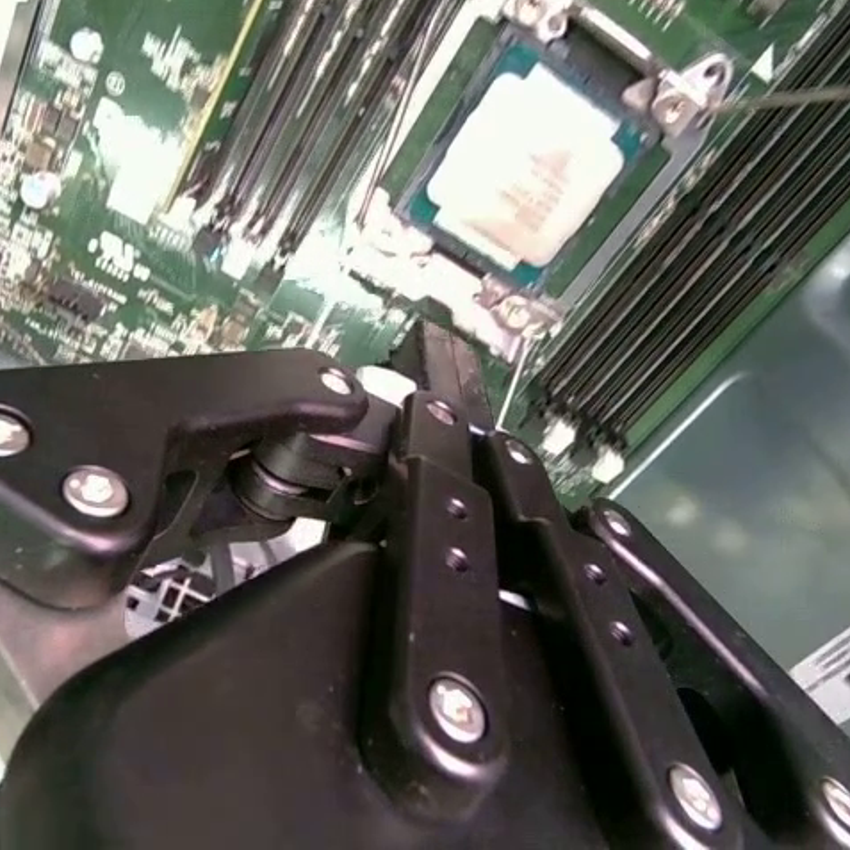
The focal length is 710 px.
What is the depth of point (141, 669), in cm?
6.0
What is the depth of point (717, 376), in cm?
22.8
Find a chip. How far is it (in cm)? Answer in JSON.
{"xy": [533, 164], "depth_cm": 19.4}
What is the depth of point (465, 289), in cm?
21.7
